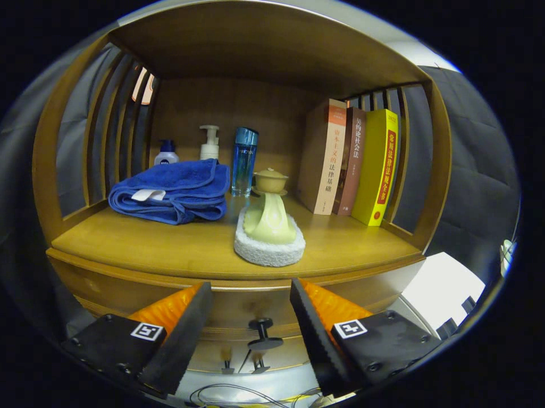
The camera sees the spot at pixel [383, 286] at a depth of 195 mm.
Of the spot at pixel [281, 276] and the spot at pixel [321, 120], the one nearer the lens is the spot at pixel [281, 276].
The z-distance from the camera to the spot at pixel [317, 129] is 391 mm.
Of the countertop @ [174, 249] and the spot at pixel [379, 198], nearest the camera position is the countertop @ [174, 249].
